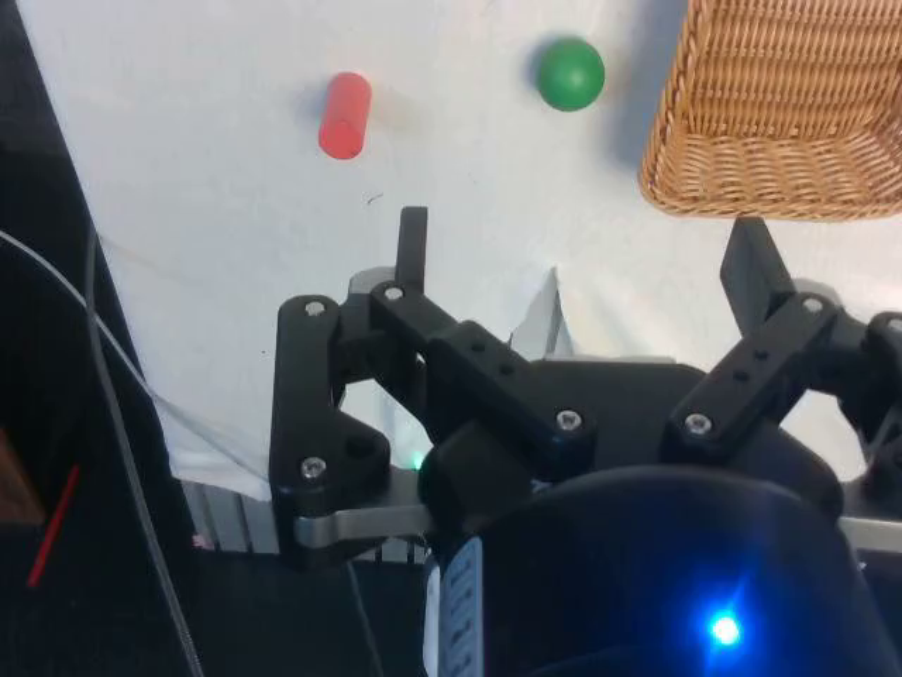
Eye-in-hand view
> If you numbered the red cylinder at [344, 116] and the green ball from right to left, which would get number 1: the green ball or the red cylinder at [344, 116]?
the green ball
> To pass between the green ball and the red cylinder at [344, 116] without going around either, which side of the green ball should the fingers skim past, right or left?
left
